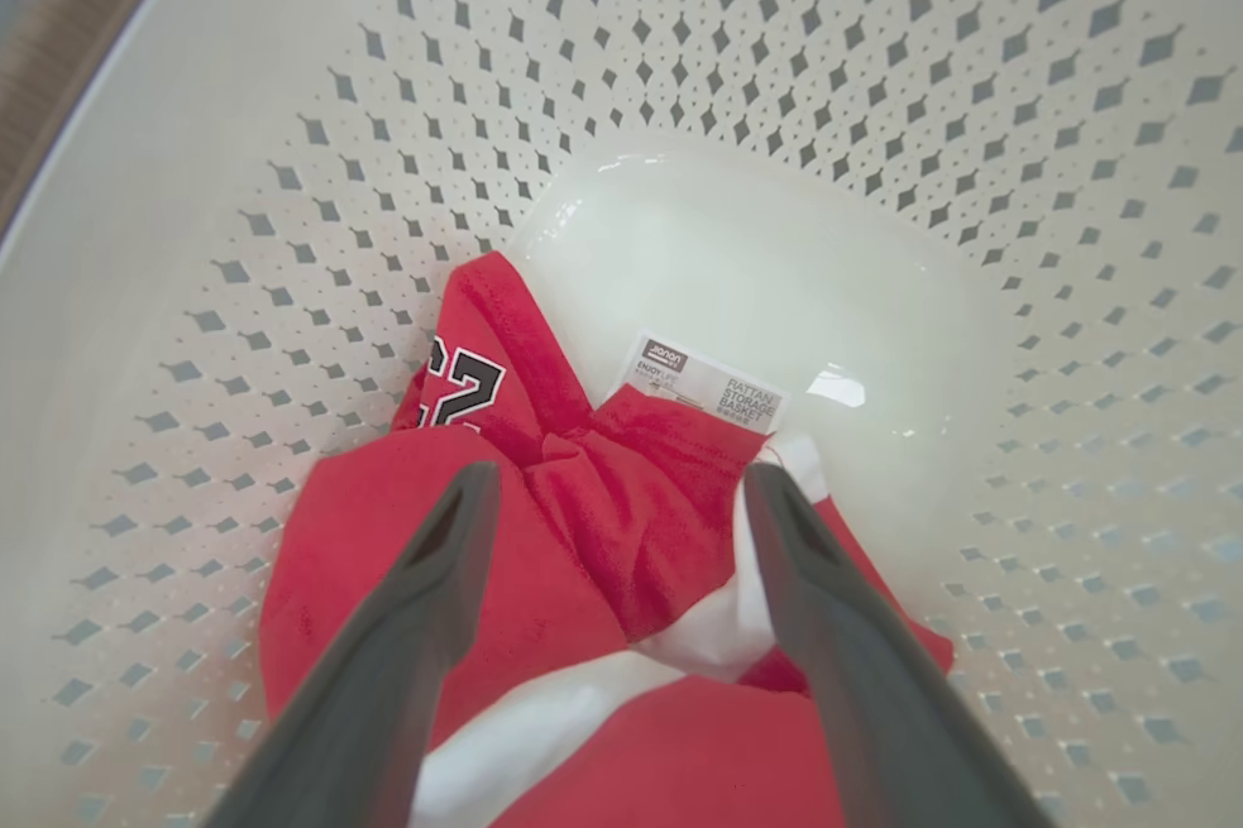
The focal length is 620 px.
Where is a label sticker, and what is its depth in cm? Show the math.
Position in the image: (706, 387)
Endpoints: (625, 362), (775, 425)
Size in pixels = √((775 - 625)² + (425 - 362)²) = 163 px
Real size ≈ 6.1 cm
Depth = focal length · real size / size in pixels = 620 · 6.1 / 163 = 23.2 cm
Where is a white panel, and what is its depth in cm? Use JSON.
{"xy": [535, 728], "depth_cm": 15.9}
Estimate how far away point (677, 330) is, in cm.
23.7
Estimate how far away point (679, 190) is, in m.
0.221
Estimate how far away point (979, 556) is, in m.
0.176
